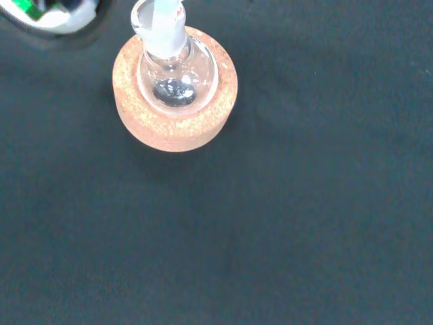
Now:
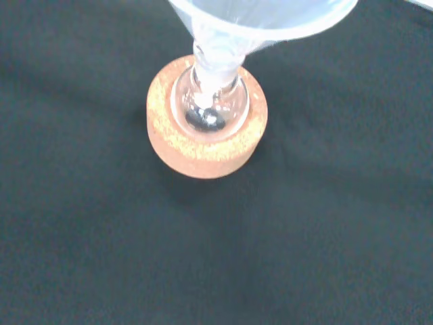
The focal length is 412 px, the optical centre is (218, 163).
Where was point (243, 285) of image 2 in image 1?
[224, 251]
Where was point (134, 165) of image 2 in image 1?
[108, 144]
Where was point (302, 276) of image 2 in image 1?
[279, 238]
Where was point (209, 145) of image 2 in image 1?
[181, 121]
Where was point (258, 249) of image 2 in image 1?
[236, 216]
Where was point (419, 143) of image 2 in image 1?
[389, 98]
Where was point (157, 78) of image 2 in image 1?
[121, 54]
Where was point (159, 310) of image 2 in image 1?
[146, 283]
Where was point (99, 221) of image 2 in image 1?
[78, 204]
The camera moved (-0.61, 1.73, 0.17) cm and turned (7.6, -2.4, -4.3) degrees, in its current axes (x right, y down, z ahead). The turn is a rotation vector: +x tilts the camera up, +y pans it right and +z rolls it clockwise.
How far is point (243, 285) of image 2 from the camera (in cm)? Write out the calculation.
Same point in image 1: (224, 251)
Lens distortion: small
With the camera's turn undone = (224, 251) rotated by (-7.6, 2.4, 4.3) degrees = (233, 311)
Disparity in y = 311 - 285 = 26 px
Pixels from centre = 311 - 163 = 148 px
Depth = (focal length · move down - pixels from centre · move ahead) / disparity = (412 · 1.73 - 148 · 0.17) / 26 = (712.76 - 25.16) / 26 = 687.6 / 26 = 26.4 cm
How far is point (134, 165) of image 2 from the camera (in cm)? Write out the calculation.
Same point in image 1: (108, 144)
Lens distortion: small
With the camera's turn undone = (108, 144) rotated by (-7.6, 2.4, 4.3) degrees = (126, 191)
Disparity in y = 191 - 165 = 26 px
Pixels from centre = 191 - 163 = 28 px
Depth = (focal length · move down - pixels from centre · move ahead) / disparity = (412 · 1.73 - 28 · 0.17) / 26 = (712.76 - 4.76) / 26 = 708 / 26 = 27.2 cm
